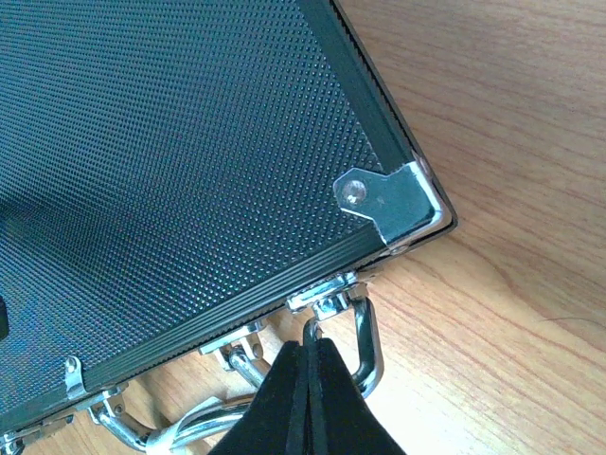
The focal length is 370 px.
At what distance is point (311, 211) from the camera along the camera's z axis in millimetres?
99

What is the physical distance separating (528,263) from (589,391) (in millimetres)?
44

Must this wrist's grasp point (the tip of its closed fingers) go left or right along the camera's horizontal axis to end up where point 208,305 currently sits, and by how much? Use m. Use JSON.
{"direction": "left", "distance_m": 0.030}

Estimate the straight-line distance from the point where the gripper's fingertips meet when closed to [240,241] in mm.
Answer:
38

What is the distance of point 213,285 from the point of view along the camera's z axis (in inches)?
4.47

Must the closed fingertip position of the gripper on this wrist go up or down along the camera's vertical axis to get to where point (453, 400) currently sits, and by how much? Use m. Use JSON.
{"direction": "down", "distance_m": 0.032}

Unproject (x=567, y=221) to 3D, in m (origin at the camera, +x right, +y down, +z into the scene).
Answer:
(0.090, -0.002, 0.125)

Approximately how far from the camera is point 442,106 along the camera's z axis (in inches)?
5.70

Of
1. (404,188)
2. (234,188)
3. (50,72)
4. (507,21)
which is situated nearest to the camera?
(404,188)

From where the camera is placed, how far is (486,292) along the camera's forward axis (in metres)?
0.14

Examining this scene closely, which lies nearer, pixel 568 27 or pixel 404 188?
pixel 404 188

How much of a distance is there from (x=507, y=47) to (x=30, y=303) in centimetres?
21.7

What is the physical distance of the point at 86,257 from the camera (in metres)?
0.14

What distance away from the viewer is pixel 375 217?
3.56 inches

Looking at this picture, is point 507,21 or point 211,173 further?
point 507,21

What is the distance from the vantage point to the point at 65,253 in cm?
14.8

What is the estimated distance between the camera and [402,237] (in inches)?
3.48

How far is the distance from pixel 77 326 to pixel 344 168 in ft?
0.40

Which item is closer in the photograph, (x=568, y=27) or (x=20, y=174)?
(x=568, y=27)

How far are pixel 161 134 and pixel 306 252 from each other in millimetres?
67

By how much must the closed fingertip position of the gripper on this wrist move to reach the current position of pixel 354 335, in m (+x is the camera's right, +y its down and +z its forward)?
(0.021, 0.012, 0.062)

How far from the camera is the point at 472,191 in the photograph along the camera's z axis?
138 mm

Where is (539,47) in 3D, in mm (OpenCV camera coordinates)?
(84, -64, 131)

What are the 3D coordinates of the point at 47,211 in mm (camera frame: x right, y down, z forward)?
(-107, -6, 154)

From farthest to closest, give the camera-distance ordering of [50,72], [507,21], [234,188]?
1. [50,72]
2. [507,21]
3. [234,188]

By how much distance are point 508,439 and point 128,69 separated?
190 mm
